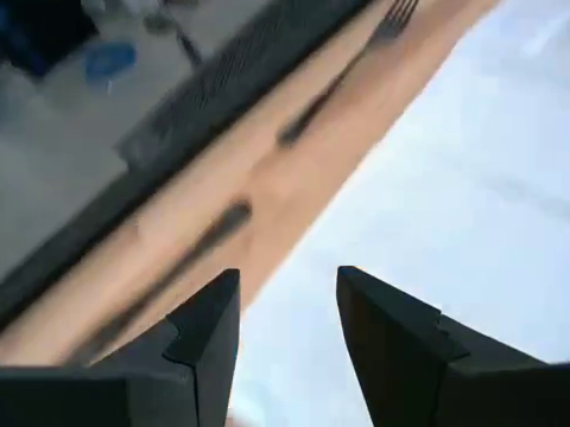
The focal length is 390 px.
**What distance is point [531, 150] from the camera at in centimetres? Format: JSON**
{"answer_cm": 29.6}

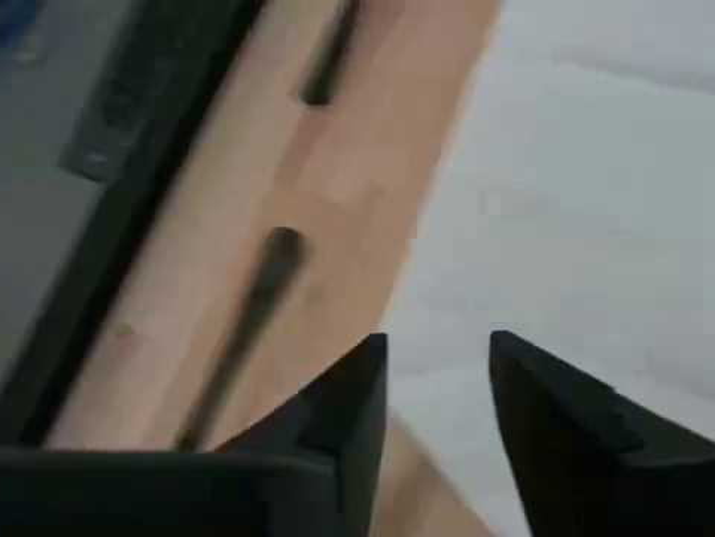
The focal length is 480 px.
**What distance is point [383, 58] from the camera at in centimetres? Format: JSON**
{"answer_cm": 24.1}

